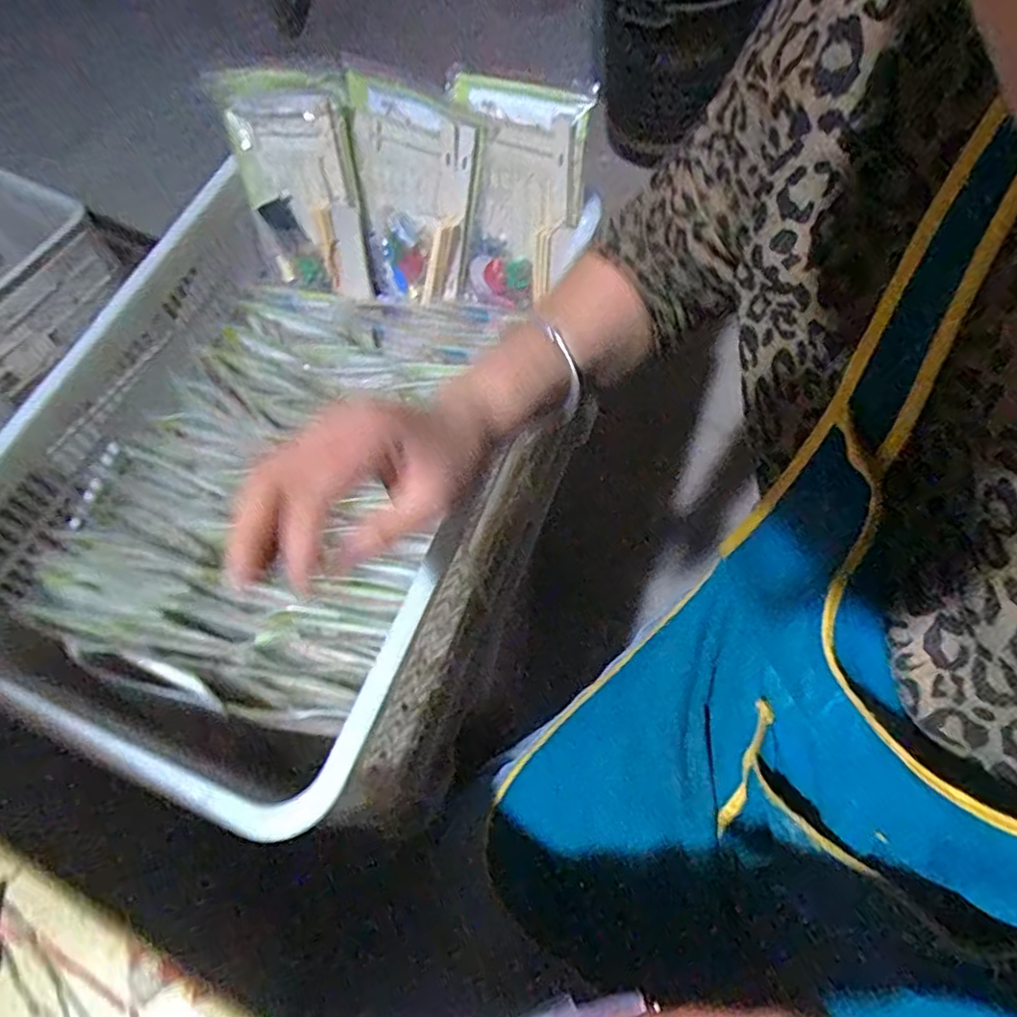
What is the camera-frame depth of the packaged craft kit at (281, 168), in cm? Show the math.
Opposite edges: (278, 65), (311, 288)
Physical span across the view ≈ 23.9 cm
Span in the image = √((311 − 278)² + (288 − 65)²) = 225 px
Focal length ≈ 670 px
Depth = focal length × physical span ÷ span in the image = 670 × 23.9 ÷ 225 = 71.2 cm
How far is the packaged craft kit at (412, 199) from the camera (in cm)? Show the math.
Opposite edges: (403, 82), (427, 303)
Physical span across the view ≈ 22.9 cm
Span in the image = √((427 − 403)² + (303 − 82)²) = 222 px
Depth = focal length × physical span ÷ span in the image = 670 × 22.9 ÷ 222 = 69.1 cm
